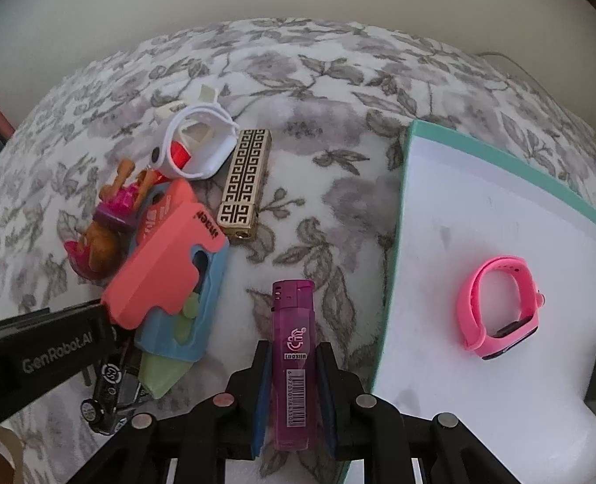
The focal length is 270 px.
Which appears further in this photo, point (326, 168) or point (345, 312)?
point (326, 168)

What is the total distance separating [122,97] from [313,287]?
352 millimetres

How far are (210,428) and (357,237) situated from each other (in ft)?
0.41

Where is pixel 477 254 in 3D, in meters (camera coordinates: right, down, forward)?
(0.111, 0.004, 0.141)

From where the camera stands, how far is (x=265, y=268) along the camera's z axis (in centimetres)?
14.9

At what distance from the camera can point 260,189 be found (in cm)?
16.5

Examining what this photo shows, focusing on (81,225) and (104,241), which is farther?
(81,225)

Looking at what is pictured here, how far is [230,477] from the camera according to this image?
0.10 meters

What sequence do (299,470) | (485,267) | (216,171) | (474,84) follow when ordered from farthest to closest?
(474,84) → (216,171) → (485,267) → (299,470)

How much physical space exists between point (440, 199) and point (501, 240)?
5.2cm

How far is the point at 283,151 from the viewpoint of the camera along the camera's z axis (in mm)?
186

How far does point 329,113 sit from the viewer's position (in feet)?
0.61

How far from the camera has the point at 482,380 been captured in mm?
110

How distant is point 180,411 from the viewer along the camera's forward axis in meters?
0.12

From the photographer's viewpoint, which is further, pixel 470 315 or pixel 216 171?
pixel 216 171

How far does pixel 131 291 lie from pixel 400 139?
7.52 inches

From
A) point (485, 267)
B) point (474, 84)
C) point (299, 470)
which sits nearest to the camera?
point (299, 470)

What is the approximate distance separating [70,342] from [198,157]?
145mm

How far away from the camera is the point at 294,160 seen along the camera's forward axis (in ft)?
0.59

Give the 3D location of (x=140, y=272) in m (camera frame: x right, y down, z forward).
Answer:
(-0.065, 0.011, 0.098)

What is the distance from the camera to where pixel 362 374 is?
121 mm

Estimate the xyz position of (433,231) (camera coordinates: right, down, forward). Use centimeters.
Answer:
(8.2, -0.8, 14.9)

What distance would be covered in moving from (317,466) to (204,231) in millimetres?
134
